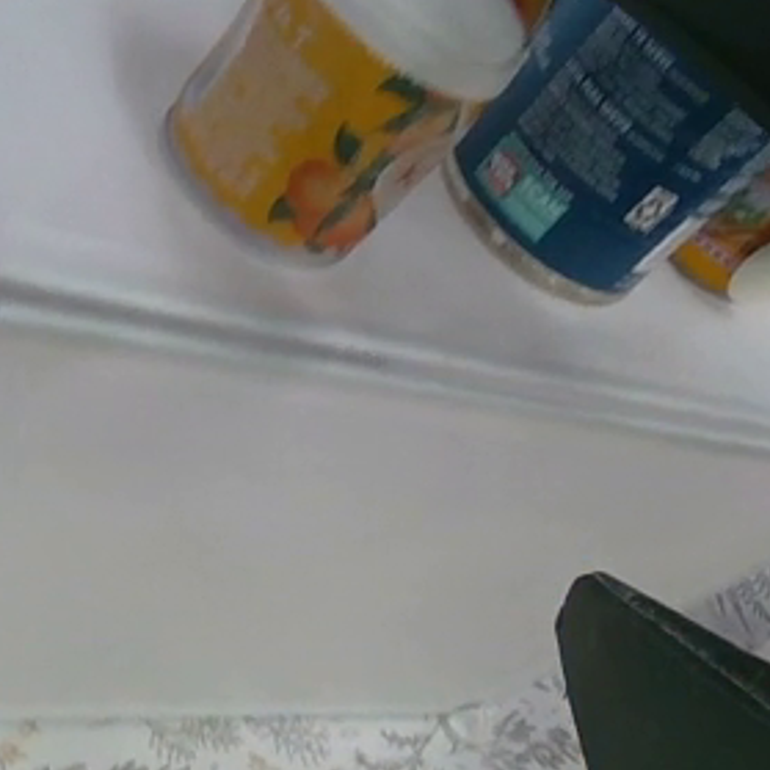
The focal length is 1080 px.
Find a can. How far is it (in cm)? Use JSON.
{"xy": [371, 37], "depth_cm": 23.6}
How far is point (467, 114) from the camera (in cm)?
26.0
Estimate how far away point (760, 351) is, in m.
0.396
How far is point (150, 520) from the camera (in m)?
0.332
